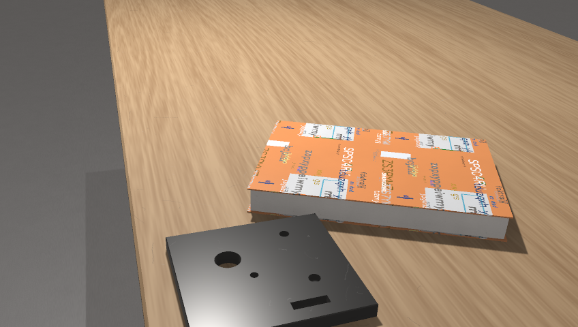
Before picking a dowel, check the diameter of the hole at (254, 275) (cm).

0.5

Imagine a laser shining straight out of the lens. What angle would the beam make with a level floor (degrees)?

28

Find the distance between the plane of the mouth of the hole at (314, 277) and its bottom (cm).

0.3

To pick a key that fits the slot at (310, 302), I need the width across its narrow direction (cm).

0.6

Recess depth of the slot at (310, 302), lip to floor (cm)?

0.4

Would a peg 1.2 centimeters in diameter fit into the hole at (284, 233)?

No

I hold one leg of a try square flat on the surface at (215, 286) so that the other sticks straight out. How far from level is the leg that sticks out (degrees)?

90

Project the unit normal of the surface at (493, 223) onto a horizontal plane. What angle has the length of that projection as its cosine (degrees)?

0

